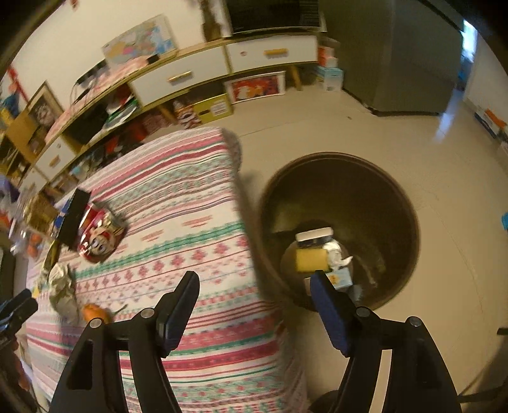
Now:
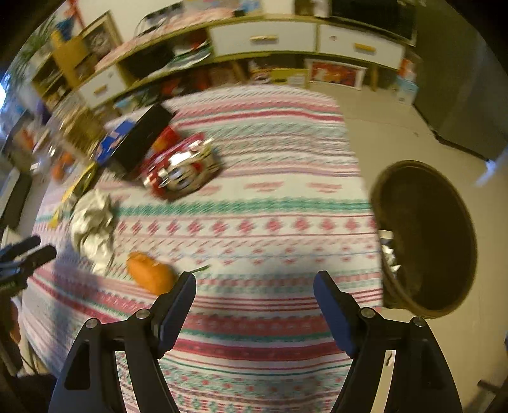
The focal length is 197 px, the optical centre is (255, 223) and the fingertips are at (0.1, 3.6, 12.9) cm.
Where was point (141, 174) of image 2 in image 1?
[77, 247]
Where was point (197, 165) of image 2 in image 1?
[106, 233]
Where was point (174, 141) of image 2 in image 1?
[93, 216]
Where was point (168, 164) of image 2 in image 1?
[89, 237]
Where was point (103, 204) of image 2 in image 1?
[62, 272]
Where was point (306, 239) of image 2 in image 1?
[182, 272]
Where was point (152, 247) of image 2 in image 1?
[97, 298]
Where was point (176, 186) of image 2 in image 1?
[97, 251]
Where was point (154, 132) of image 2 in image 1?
[80, 212]
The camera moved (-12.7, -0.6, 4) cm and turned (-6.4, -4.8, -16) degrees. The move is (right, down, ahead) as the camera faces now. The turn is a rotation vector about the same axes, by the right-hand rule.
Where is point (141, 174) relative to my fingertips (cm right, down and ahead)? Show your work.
Same point in image 1: (77, 247)
Lens distortion: too large to triangulate
Depth by eye: about 20.9 cm
Right of the camera: about -14.2 cm
Down from the camera: about -6.1 cm
Offset = (right, down, depth) - fingertips = (-14.2, -6.1, 20.9) - (0.1, 3.6, 12.9) = (-14.3, -9.7, 8.0) cm
Is that point where the fingertips would close? no
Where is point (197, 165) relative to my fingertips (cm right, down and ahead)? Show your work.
Same point in image 1: (106, 233)
Lens distortion: too large to triangulate
Depth by eye: about 19.6 cm
Right of the camera: about -6.2 cm
Down from the camera: about -6.1 cm
Offset = (right, down, depth) - fingertips = (-6.2, -6.1, 19.6) - (0.1, 3.6, 12.9) = (-6.3, -9.7, 6.7) cm
Is that point where the fingertips would close? no
